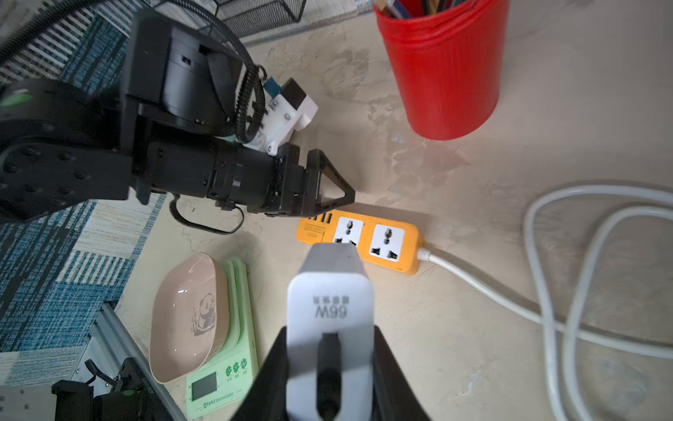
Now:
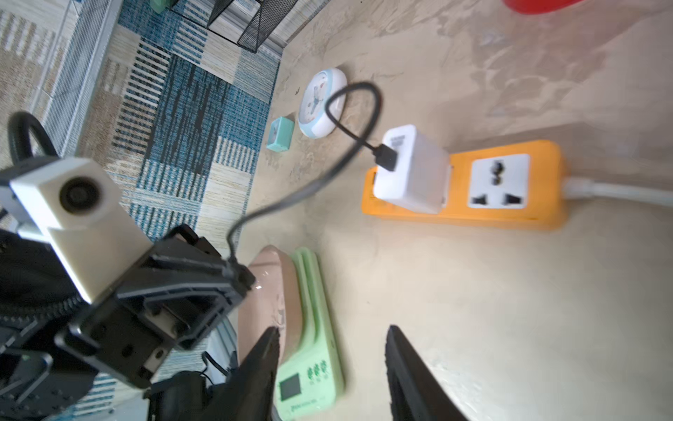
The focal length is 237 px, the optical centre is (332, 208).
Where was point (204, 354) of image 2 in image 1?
[88, 362]
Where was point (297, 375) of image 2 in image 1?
[214, 374]
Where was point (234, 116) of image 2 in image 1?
hidden
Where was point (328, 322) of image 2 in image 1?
[251, 325]
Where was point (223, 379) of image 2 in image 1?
[108, 389]
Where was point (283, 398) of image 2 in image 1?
[194, 397]
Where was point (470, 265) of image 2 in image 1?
hidden
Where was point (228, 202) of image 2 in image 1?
hidden
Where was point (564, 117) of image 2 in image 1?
[425, 205]
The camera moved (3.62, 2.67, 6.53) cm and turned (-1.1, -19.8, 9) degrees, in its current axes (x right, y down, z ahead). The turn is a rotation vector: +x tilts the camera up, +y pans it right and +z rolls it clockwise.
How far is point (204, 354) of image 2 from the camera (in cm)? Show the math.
Same point in image 1: (88, 362)
Lens distortion: small, but non-square pixels can throw off triangulation
Depth by eye ≈ 48.6 cm
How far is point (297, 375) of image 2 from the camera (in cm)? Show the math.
Same point in image 1: (214, 374)
Lens distortion: small, but non-square pixels can throw off triangulation
Depth by eye ≈ 30.5 cm
